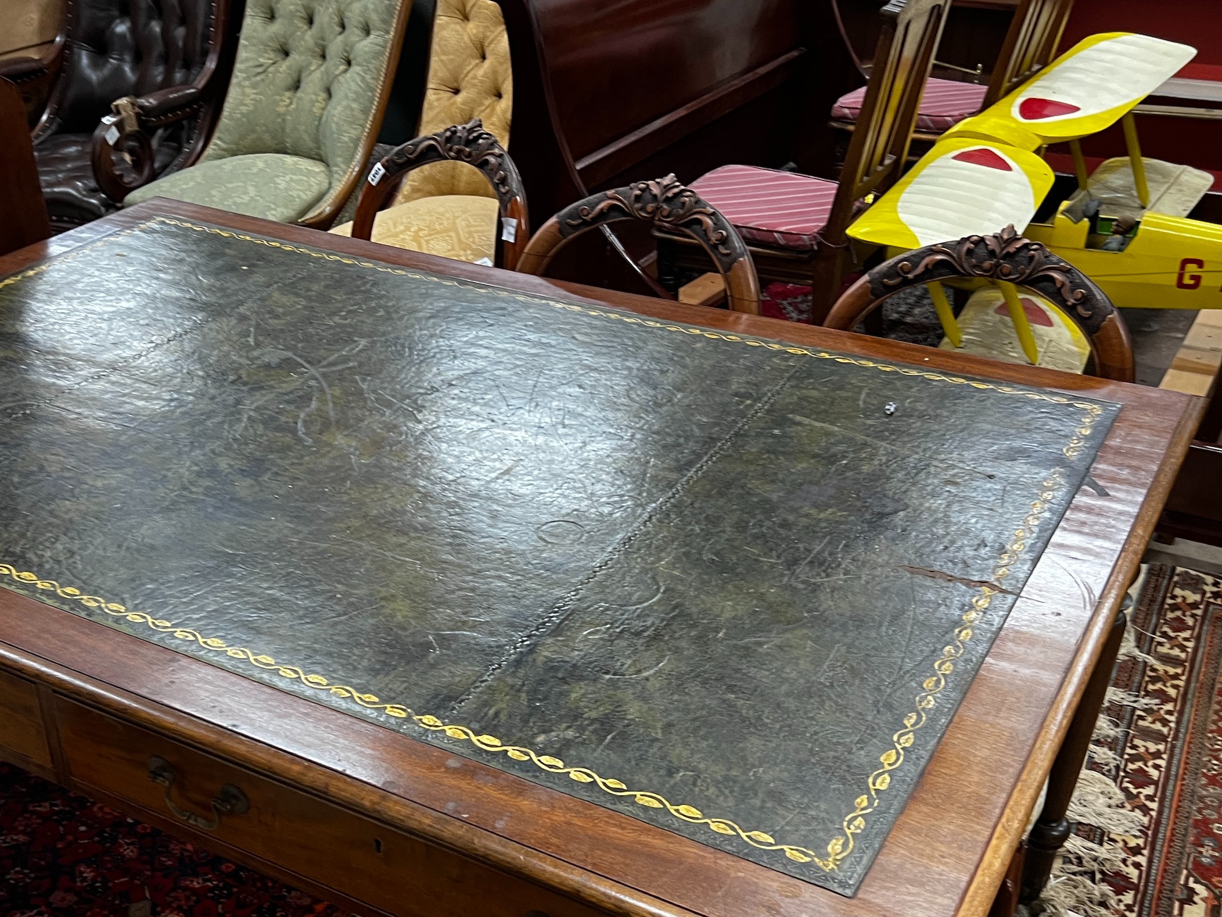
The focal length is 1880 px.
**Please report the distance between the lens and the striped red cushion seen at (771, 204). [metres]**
4.20

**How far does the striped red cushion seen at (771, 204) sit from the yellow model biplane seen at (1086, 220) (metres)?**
0.84

